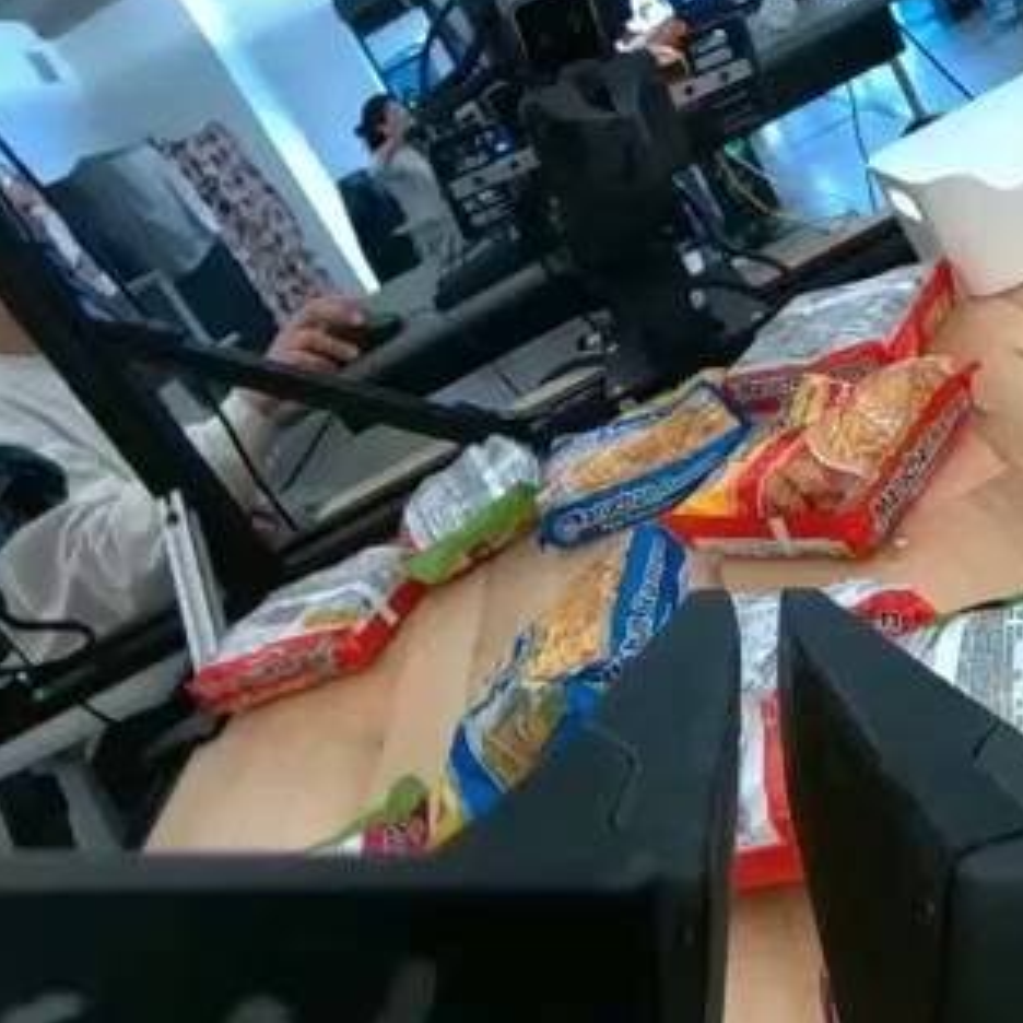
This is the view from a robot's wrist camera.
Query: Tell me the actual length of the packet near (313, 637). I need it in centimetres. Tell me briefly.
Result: Judging from the image, the packet near (313, 637) is about 14.6 centimeters long.
